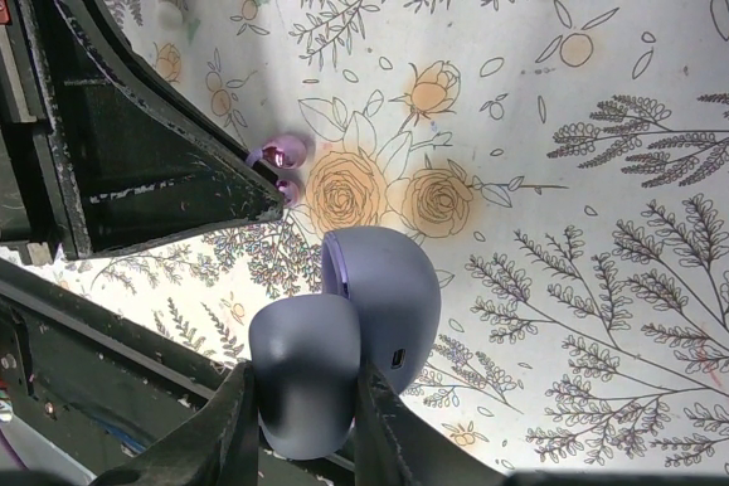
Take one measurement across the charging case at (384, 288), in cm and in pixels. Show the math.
True span ≈ 3.9 cm
Edges: (347, 228), (426, 357)
Apparent span = √((426 - 347)² + (357 - 228)²) = 151 px
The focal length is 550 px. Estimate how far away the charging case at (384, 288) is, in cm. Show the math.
Depth = focal length · true span / apparent span = 550 · 3.9 / 151 = 14.2 cm
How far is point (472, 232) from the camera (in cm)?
19.8
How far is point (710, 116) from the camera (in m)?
0.148
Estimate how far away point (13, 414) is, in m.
0.521
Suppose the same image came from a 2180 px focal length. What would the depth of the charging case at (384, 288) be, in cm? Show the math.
Depth = focal length · true span / apparent span = 2180 · 3.9 / 151 = 56.3 cm
